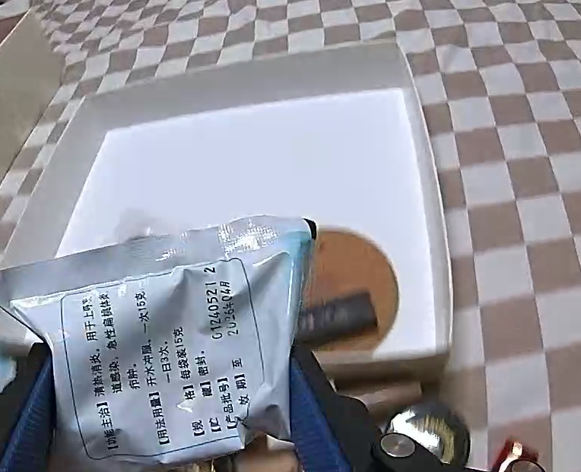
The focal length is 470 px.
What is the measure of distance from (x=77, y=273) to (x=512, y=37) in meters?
0.473

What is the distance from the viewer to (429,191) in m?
0.313

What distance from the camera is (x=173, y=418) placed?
103mm

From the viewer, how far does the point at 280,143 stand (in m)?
0.392

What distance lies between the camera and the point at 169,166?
40.7cm

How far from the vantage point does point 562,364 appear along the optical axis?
0.239 metres

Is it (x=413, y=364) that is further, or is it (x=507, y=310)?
(x=507, y=310)

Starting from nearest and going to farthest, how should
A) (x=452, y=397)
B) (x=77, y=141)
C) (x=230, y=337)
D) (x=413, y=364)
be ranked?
(x=230, y=337)
(x=413, y=364)
(x=452, y=397)
(x=77, y=141)

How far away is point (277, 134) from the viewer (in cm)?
40.1

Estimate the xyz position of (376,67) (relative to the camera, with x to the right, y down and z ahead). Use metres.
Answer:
(0.080, -0.144, 0.388)

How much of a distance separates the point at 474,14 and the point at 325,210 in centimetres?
30.9

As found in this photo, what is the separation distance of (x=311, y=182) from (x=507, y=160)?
158 mm

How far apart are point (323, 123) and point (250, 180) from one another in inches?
3.28

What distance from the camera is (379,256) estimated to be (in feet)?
0.976

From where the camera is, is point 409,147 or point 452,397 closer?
point 452,397

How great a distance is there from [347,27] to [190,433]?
1.533ft

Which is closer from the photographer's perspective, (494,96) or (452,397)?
(452,397)

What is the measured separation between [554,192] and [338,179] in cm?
17.0

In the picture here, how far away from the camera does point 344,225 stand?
0.331 metres

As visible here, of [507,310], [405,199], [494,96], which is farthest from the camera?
[494,96]

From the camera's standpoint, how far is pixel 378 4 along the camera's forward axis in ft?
1.609

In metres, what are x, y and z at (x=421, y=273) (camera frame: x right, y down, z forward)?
(0.086, 0.024, 0.297)

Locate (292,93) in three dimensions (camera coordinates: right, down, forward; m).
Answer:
(0.005, -0.129, 0.416)
